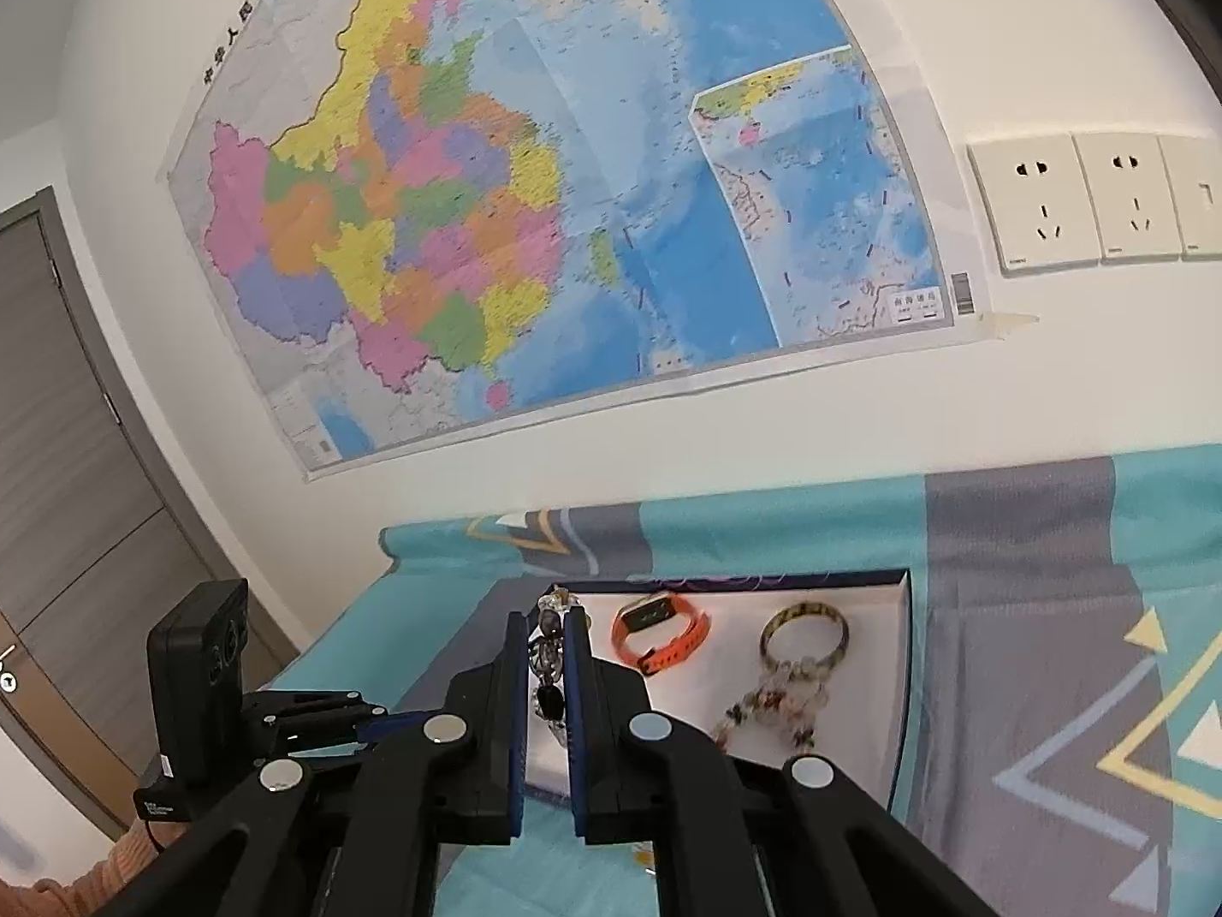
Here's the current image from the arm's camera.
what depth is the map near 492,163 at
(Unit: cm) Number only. 36.5
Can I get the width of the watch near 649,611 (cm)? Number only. 7.4
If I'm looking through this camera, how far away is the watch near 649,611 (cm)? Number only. 38.9
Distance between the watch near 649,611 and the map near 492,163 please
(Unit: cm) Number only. 38.0
